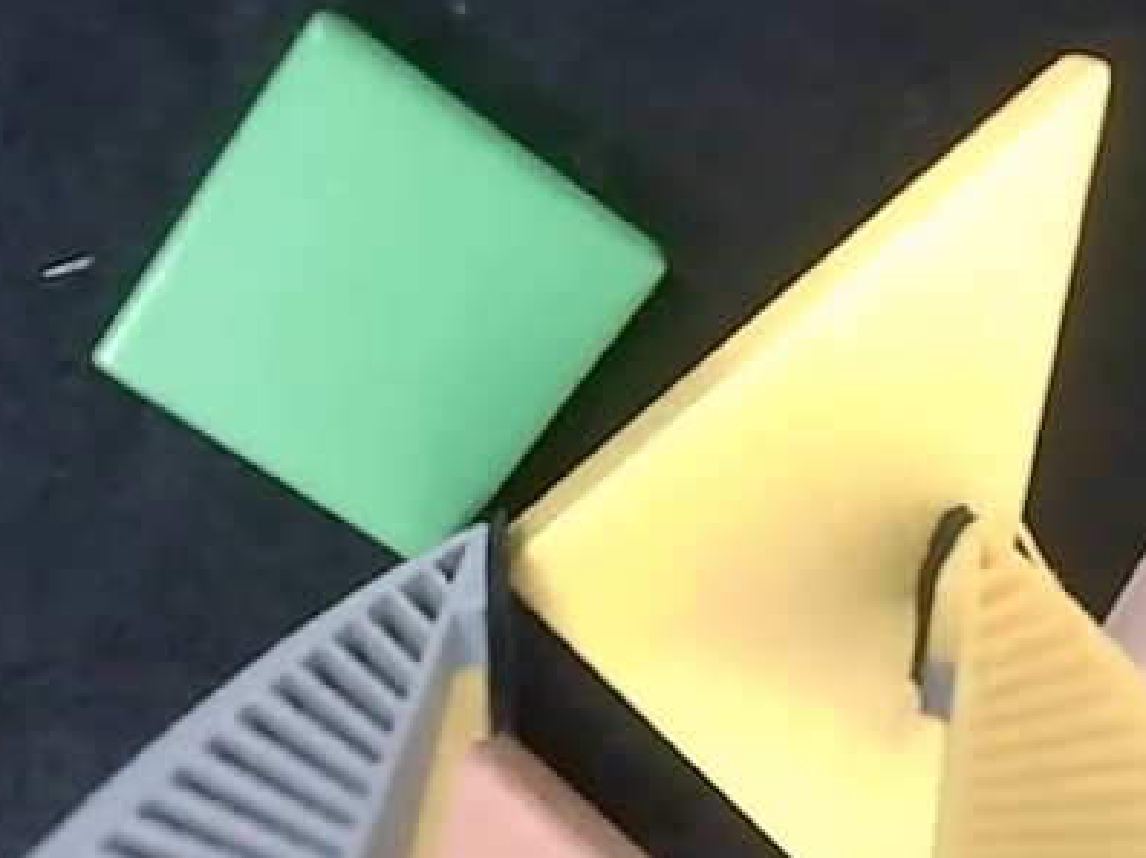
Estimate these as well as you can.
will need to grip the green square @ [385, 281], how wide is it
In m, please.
0.035m.

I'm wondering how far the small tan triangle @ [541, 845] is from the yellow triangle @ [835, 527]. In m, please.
0.045m.

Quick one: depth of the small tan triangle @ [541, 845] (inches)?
5.2in.

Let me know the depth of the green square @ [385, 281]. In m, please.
0.110m.

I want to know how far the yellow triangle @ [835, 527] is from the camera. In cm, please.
11.8cm.

